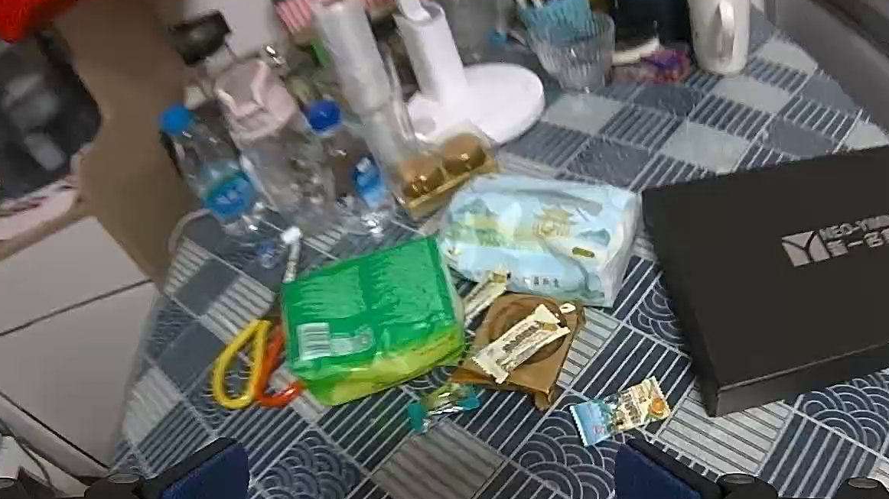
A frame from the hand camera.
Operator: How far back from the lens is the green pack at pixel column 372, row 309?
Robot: 43.8cm
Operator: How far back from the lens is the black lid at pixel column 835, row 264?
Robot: 35.3cm
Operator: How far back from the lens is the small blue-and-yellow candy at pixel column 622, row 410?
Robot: 37.3cm
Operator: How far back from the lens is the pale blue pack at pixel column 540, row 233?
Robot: 43.8cm
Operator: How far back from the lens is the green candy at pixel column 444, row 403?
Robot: 41.5cm
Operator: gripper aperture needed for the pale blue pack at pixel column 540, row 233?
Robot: 9.5cm
